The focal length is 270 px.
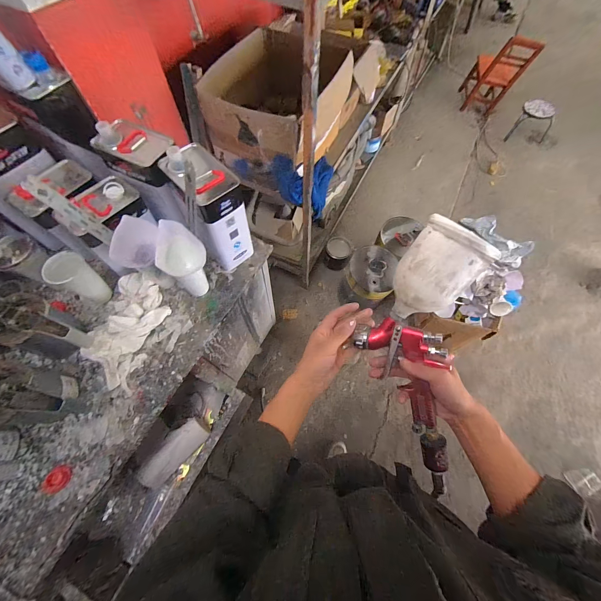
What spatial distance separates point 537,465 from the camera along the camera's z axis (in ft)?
4.528

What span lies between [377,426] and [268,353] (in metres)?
0.693

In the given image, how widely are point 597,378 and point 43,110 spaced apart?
2551 mm

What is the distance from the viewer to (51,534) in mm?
520

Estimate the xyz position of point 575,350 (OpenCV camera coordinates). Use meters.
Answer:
(1.585, 0.287, 1.570)

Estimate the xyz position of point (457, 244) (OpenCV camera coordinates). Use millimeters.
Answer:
(185, -66, 322)

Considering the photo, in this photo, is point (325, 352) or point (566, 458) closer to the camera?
point (325, 352)

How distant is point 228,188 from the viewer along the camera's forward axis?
0.581 m

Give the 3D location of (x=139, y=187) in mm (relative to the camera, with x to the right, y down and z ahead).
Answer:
(-392, -275, 665)

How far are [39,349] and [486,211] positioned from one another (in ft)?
8.022

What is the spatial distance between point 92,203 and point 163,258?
21.5cm

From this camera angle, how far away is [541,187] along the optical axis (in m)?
1.918

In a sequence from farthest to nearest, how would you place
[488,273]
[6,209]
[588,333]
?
[588,333], [488,273], [6,209]

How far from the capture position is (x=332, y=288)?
5.605 feet

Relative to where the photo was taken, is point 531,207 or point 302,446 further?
point 531,207

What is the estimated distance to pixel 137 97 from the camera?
2.642 feet

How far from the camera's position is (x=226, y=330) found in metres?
0.853

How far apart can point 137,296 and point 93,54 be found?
1.970 feet

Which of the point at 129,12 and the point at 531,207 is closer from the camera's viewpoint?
the point at 129,12

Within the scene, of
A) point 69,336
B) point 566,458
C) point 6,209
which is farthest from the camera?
point 566,458

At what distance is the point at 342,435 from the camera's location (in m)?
1.405

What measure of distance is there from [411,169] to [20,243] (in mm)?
2317

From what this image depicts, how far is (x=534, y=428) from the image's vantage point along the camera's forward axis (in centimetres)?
141.5
